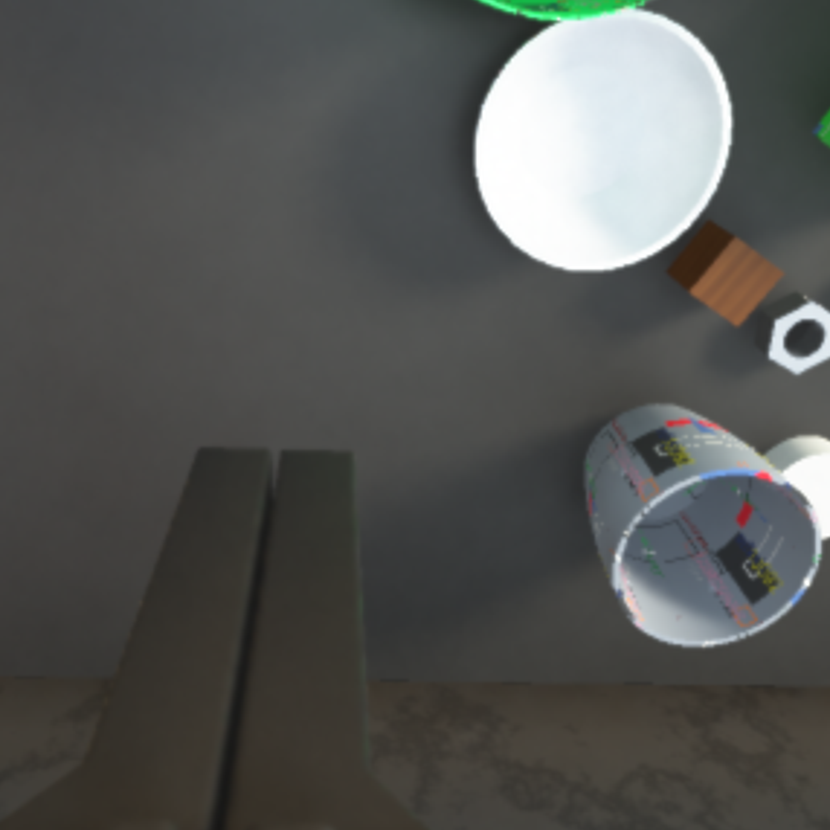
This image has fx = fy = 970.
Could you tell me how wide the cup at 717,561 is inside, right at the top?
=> ~8.8 centimeters
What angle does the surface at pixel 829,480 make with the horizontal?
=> ~0 degrees
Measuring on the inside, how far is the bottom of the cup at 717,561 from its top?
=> ~8.7 centimeters
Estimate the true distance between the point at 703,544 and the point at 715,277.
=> ~14.5 centimeters
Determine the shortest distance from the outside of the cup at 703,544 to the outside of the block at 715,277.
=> ~4.8 centimeters
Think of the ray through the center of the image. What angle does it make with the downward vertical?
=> ~27 degrees
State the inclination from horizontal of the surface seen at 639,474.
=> ~86 degrees
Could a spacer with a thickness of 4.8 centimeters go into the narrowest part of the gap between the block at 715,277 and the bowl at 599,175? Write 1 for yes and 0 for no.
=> 0
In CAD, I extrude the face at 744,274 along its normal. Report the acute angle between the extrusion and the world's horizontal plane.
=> ~90 degrees
